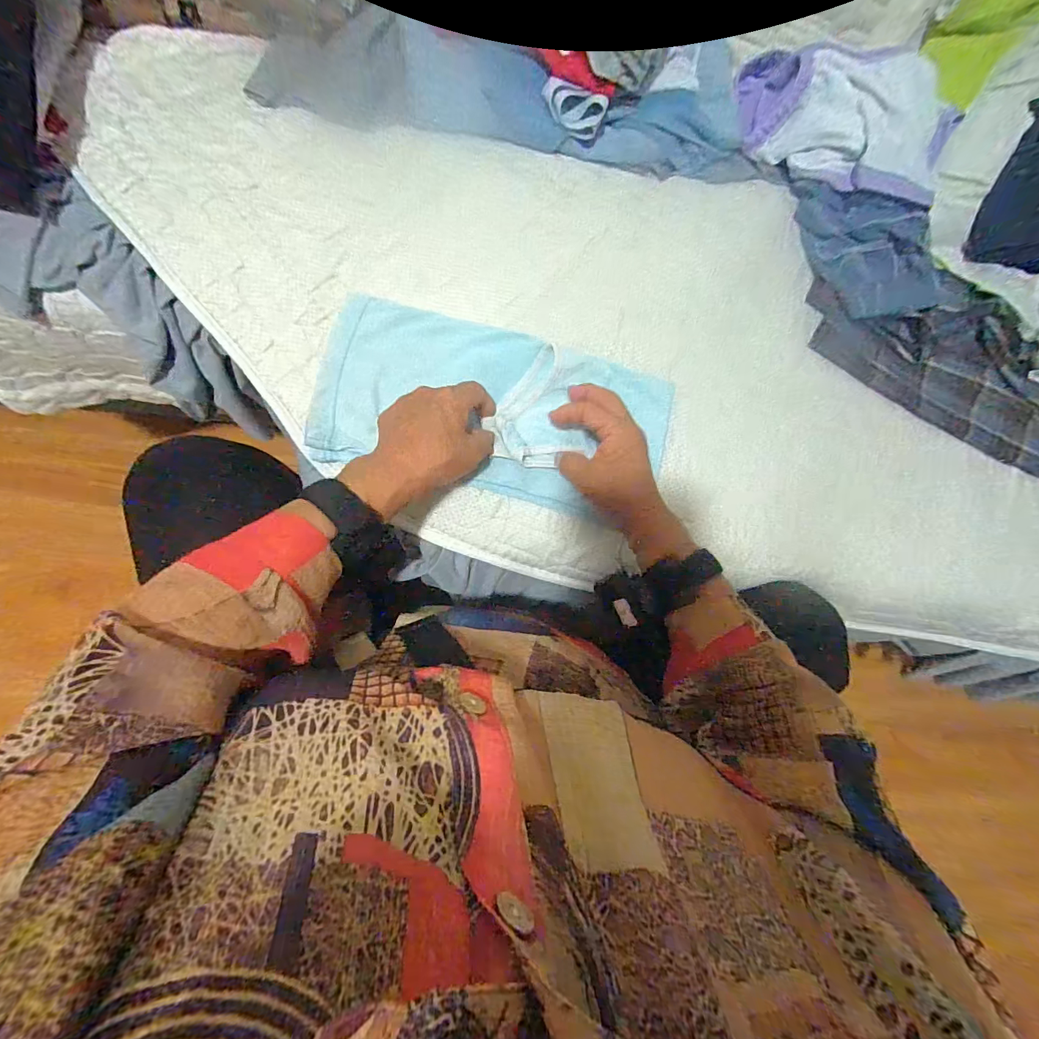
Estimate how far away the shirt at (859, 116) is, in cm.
49.1
